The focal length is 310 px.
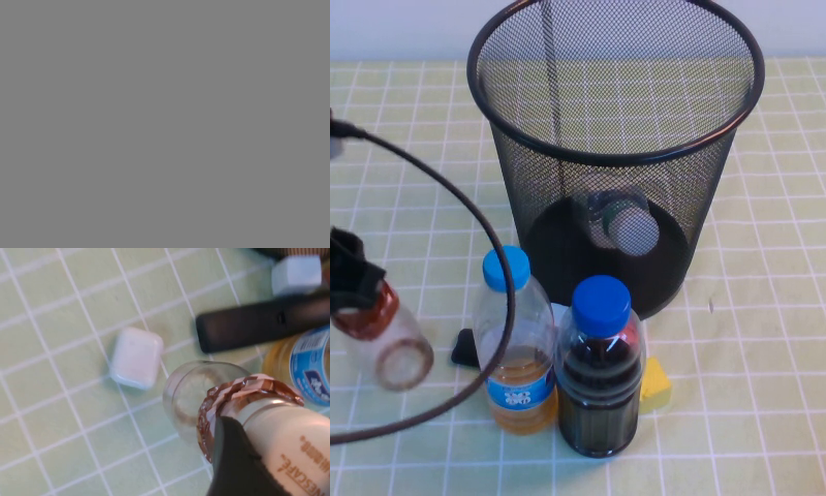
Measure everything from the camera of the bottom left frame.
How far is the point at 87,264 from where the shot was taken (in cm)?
30.0

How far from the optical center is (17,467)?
0.966ft

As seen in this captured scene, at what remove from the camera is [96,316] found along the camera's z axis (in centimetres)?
30.1

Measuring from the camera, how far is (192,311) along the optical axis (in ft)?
1.013

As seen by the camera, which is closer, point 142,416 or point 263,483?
point 263,483

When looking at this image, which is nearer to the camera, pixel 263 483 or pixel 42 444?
pixel 263 483

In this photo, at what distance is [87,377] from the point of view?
0.300m

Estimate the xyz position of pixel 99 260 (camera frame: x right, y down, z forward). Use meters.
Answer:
(-0.061, -0.112, 0.301)

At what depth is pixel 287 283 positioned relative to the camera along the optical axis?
286 mm

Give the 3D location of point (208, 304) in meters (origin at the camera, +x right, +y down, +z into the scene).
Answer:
(0.045, -0.072, 0.310)

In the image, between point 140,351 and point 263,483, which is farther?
point 140,351

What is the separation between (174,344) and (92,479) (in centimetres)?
15.2

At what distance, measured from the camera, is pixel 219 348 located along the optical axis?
301mm

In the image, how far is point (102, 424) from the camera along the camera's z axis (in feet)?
0.987

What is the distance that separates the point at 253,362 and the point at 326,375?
106mm

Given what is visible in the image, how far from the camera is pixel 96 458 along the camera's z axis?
11.82 inches

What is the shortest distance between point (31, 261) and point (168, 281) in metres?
0.131

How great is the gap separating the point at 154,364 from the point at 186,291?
0.268ft

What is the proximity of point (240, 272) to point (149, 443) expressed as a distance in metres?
0.191

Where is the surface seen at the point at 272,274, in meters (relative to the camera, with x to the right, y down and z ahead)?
(0.108, -0.100, 0.309)

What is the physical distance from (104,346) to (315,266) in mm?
208
